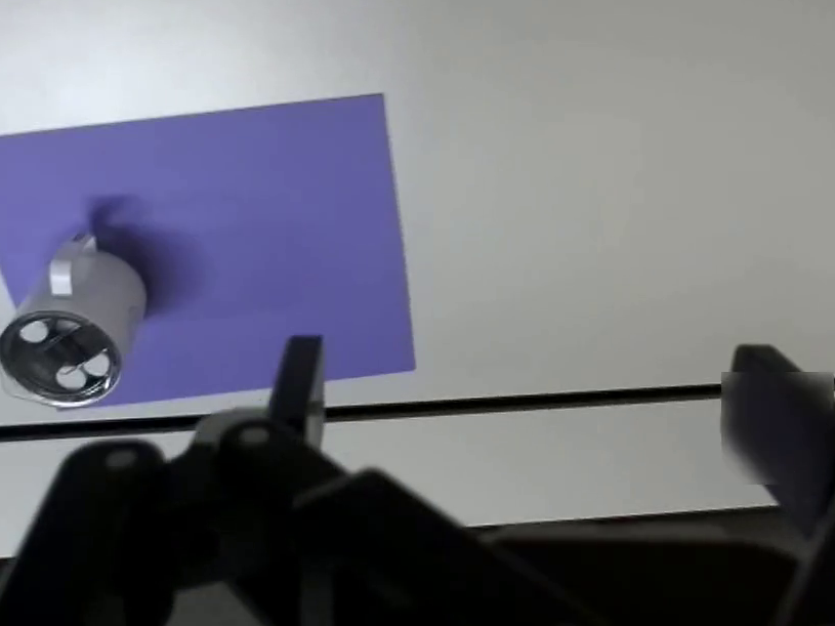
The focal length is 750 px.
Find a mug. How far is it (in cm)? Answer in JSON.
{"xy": [68, 335], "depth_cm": 53.0}
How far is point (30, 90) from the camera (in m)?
0.535
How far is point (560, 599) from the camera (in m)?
0.074
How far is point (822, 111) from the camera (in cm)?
58.3
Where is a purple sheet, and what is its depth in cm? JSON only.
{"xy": [241, 202], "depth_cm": 58.8}
